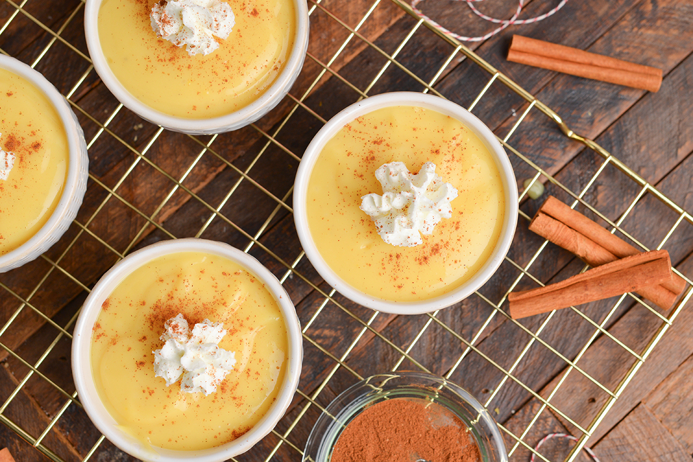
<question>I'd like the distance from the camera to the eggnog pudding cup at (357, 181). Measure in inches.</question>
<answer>10.0 inches</answer>
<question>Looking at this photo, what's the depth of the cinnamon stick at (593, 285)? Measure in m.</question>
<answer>0.284 metres</answer>
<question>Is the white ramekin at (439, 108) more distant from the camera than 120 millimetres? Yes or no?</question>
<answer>yes</answer>
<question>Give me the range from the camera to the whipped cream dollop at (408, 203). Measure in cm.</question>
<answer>24.8 centimetres</answer>
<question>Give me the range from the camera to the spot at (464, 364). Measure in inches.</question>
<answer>12.0 inches</answer>
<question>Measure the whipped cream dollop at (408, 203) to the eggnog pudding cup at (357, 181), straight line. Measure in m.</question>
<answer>0.024 metres</answer>
